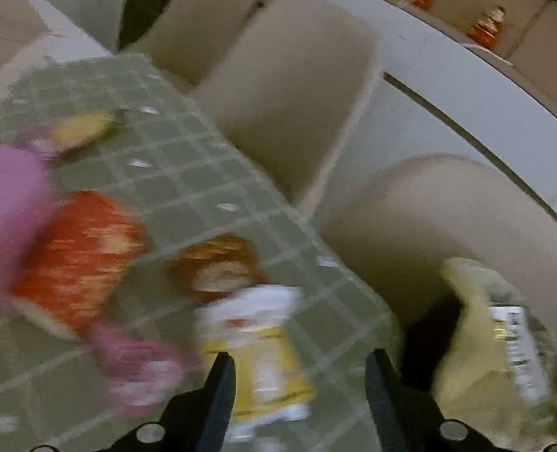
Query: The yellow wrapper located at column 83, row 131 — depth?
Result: The yellow wrapper located at column 83, row 131 is at a depth of 35.4 cm.
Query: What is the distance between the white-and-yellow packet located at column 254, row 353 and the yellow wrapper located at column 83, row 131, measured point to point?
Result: distance from the white-and-yellow packet located at column 254, row 353 to the yellow wrapper located at column 83, row 131 is roughly 29.5 cm
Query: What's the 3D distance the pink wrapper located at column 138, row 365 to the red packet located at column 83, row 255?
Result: Between the pink wrapper located at column 138, row 365 and the red packet located at column 83, row 255, the distance is 7.5 cm.
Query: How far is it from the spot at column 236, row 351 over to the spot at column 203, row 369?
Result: The Euclidean distance from the spot at column 236, row 351 to the spot at column 203, row 369 measures 3.4 cm.
